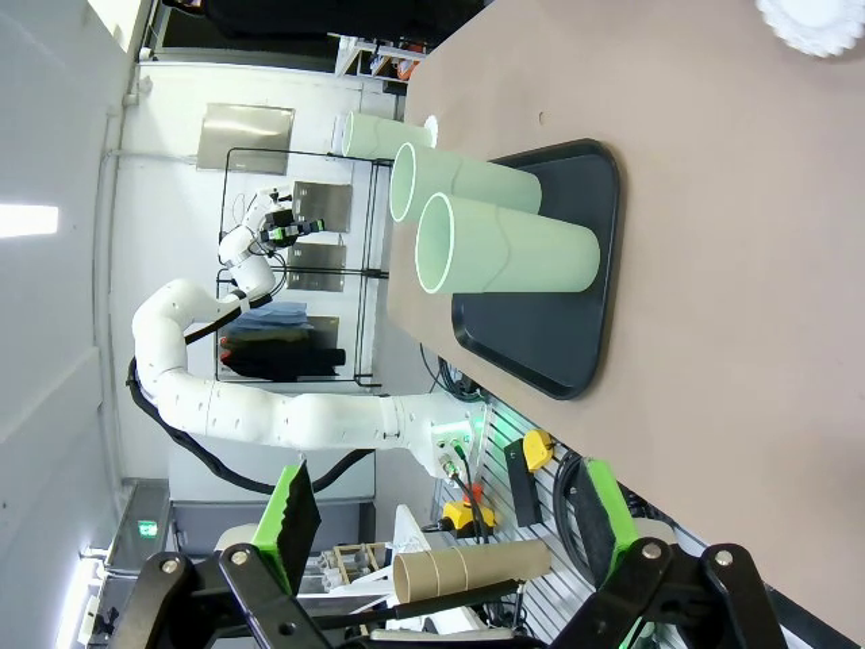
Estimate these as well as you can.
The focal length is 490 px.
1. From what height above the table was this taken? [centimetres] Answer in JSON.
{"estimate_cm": 30.9}
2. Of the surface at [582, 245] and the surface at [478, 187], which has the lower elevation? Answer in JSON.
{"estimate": "surface at [582, 245]"}
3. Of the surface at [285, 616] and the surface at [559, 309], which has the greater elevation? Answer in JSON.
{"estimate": "surface at [285, 616]"}
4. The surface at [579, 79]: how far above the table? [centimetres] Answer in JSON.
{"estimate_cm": 0.0}
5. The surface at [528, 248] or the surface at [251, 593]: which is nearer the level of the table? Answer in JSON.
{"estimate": "surface at [528, 248]"}
